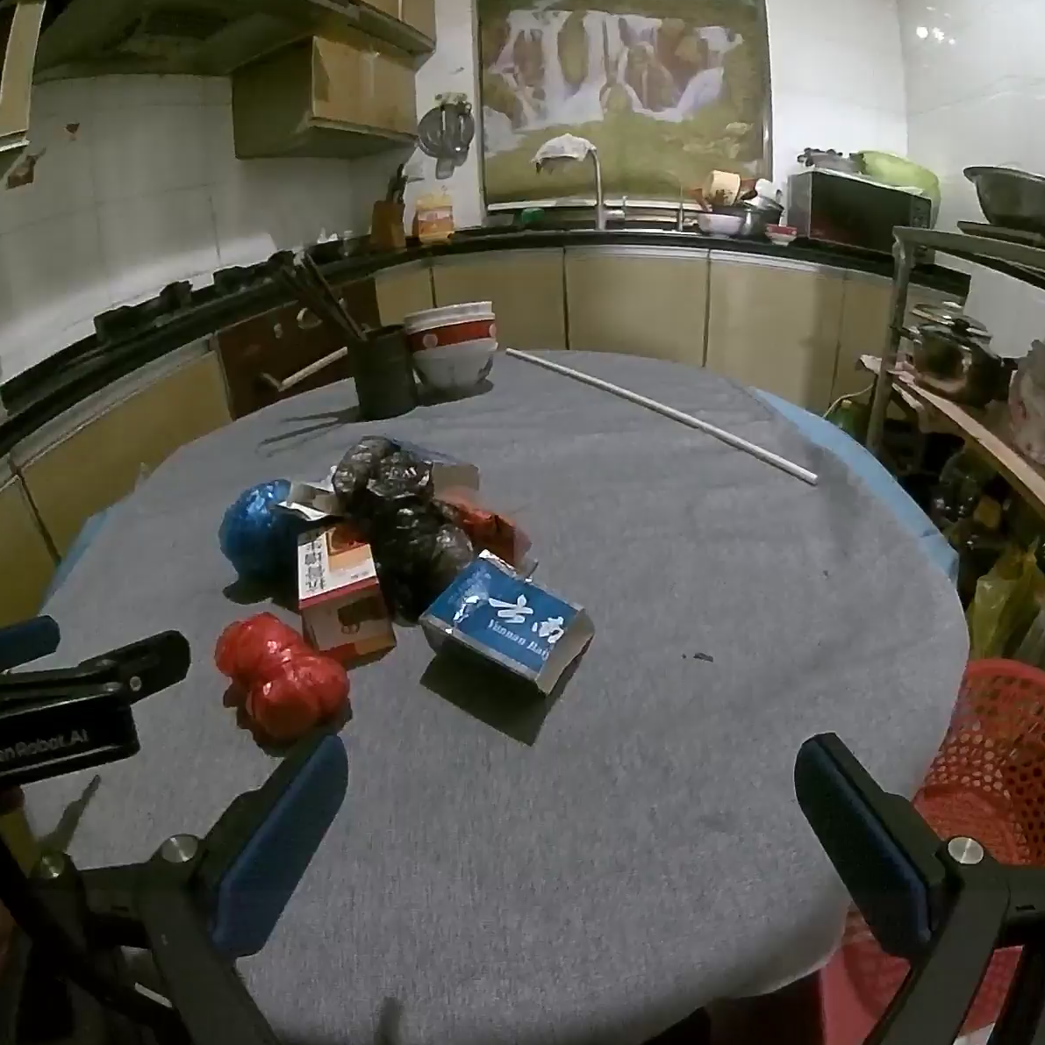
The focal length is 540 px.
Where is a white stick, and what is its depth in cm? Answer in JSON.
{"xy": [735, 441], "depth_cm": 50.2}
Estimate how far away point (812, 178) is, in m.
1.214
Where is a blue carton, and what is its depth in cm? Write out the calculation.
Location: (521, 628)
Endpoints: (447, 587), (572, 661)
Size in the image = sqrt((572 - 447)^2 + (661 - 587)^2) = 145 px
Physical size ≈ 7.5 cm
Depth = focal length * physical size / size in the image = 540 * 7.5 / 145 = 27.9 cm
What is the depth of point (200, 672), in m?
0.283
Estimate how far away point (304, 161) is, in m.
1.339
